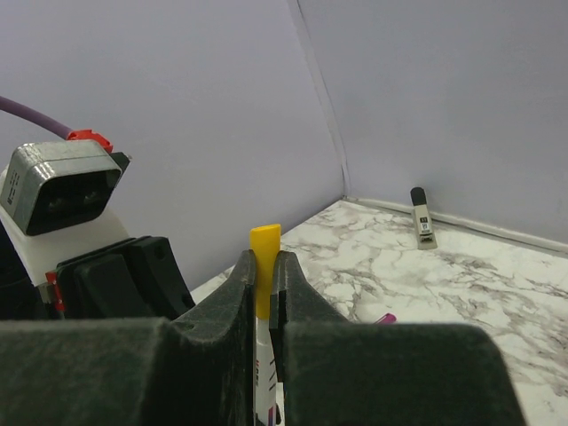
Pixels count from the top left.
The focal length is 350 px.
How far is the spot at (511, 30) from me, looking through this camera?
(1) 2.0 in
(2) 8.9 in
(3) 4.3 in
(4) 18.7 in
4
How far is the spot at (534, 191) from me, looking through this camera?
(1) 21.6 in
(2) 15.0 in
1
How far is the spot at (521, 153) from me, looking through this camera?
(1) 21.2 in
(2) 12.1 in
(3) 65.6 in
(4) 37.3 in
1
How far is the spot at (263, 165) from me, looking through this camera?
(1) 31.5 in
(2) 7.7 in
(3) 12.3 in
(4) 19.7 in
1
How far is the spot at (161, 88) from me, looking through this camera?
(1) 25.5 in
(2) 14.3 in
1
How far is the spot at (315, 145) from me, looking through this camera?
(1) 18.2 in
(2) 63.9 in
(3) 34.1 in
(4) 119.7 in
3
